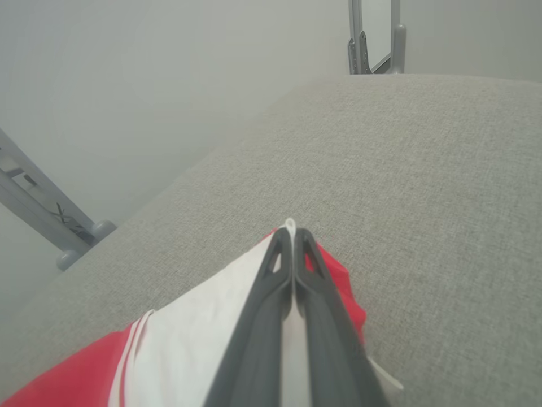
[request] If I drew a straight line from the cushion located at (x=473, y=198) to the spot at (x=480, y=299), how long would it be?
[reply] about 85 millimetres
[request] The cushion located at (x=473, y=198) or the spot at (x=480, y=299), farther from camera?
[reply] the cushion located at (x=473, y=198)
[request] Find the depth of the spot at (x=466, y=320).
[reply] about 135 millimetres
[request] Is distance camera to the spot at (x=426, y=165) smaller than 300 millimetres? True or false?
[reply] true
